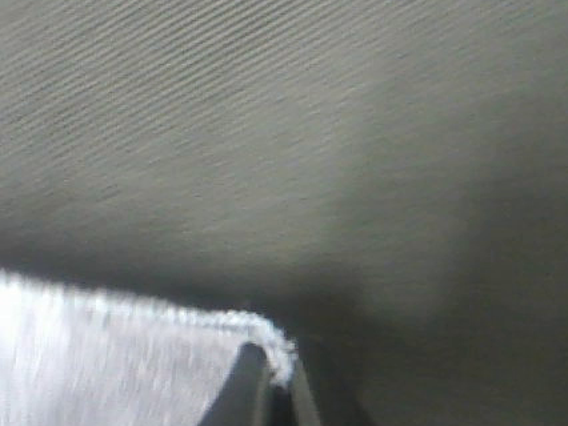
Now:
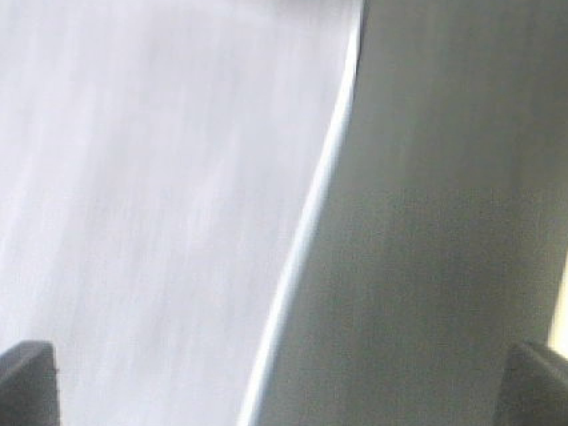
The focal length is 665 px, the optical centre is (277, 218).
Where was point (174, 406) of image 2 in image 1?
out of view
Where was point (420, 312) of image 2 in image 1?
out of view
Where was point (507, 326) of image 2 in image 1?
out of view
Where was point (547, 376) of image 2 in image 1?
on the gripper
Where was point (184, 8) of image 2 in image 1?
out of view
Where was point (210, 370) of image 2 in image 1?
out of view
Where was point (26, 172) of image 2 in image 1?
out of view
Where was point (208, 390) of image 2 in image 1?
out of view
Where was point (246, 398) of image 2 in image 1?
out of view
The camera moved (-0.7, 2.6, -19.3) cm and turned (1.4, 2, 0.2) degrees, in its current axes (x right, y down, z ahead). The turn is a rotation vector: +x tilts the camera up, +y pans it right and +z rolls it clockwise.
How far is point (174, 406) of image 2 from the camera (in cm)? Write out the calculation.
Match in image 1: out of view, so can't triangulate
Depth ≈ 28.7 cm
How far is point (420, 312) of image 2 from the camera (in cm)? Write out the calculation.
Match in image 1: out of view, so can't triangulate
Depth ≈ 29.7 cm
